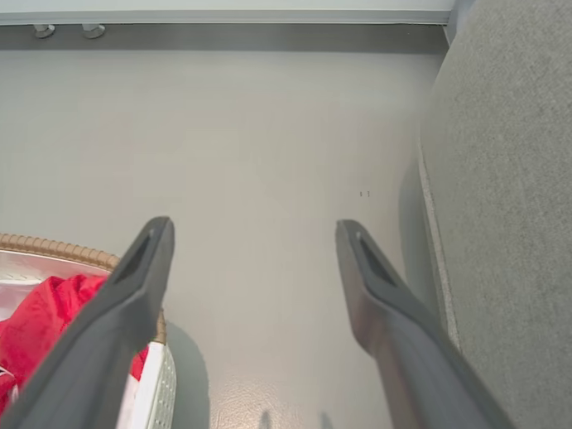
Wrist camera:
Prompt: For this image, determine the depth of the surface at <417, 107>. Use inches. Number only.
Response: 21.8

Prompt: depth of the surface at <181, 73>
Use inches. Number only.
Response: 23.2

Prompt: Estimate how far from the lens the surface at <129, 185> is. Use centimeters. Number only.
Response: 48.3

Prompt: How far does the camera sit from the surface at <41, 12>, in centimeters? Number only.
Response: 54.5

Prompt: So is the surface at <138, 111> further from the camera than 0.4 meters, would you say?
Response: Yep

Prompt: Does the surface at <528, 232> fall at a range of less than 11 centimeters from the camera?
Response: Nope

